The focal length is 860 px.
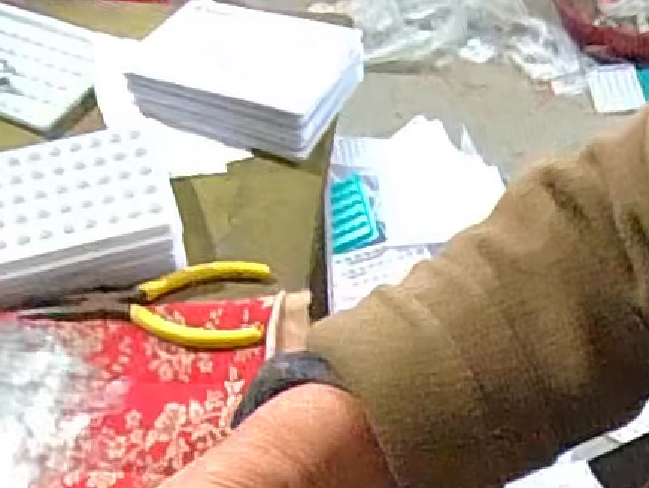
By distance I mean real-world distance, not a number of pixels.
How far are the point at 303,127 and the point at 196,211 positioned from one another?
3.22 inches

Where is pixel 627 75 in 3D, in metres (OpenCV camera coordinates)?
(0.602, -0.334, 1.722)

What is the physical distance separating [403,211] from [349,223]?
179 millimetres

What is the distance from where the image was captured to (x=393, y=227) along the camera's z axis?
1145mm

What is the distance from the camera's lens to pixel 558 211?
0.327m

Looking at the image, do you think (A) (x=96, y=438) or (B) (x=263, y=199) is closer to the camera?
(A) (x=96, y=438)

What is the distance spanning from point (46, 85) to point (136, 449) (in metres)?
0.291

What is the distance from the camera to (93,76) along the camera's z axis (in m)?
0.586

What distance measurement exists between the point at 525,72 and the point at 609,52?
0.585ft

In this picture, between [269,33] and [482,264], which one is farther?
[269,33]

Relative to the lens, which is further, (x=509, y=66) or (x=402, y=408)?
(x=509, y=66)

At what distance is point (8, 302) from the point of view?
44.8 cm

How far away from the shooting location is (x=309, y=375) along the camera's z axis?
309 millimetres

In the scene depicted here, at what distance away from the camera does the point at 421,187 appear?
3.724 feet

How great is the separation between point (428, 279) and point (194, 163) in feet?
0.936

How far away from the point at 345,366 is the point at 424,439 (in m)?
0.038

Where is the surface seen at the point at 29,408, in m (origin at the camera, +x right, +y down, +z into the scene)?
(-0.139, 0.077, 0.408)

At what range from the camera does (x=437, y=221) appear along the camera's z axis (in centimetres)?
114.4

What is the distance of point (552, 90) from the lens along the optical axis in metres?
1.739

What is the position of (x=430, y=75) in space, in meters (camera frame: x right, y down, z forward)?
(0.214, -0.338, 1.762)

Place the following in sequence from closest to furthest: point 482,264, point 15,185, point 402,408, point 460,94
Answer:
point 402,408, point 482,264, point 15,185, point 460,94

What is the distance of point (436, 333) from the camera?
0.300 m

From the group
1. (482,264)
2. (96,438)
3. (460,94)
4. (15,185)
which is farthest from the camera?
(460,94)
